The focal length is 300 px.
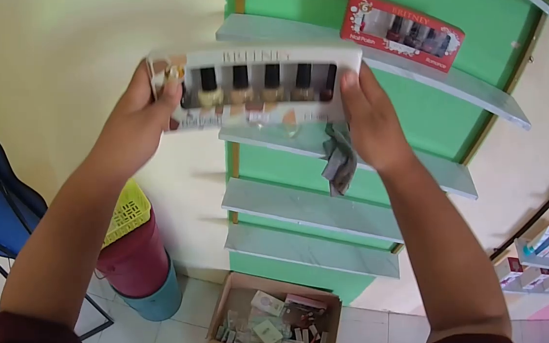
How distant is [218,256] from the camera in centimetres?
125.6

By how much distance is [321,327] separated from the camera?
132.6 centimetres

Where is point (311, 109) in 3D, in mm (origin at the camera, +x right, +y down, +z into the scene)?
(41, -69, 327)

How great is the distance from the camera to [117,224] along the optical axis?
34.20 inches

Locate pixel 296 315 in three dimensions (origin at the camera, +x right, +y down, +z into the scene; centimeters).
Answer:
(11.7, 71.6, 137.3)

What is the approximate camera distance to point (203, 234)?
3.749 ft

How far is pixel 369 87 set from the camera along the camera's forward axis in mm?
296

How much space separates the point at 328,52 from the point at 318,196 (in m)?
0.596

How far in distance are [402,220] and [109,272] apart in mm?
912

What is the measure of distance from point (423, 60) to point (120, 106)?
19.03 inches

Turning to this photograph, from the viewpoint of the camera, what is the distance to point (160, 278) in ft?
3.480

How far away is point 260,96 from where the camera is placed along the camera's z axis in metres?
0.312

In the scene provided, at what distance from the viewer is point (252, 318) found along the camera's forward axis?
4.300 feet

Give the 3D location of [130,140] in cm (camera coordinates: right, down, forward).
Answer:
(-13.1, -3.2, 25.3)

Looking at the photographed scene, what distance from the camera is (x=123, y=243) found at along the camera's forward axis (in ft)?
2.786

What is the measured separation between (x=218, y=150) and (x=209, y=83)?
495mm

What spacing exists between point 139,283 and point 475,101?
1.113m
